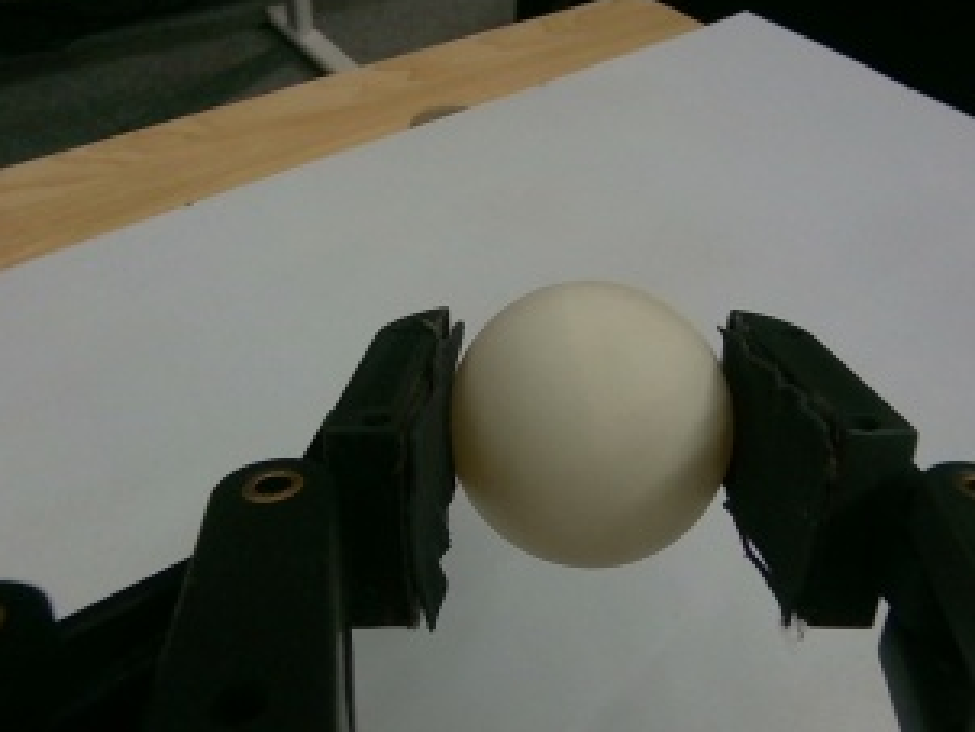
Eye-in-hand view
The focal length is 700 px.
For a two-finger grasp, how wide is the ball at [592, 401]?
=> 4cm
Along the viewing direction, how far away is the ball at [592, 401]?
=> 8cm
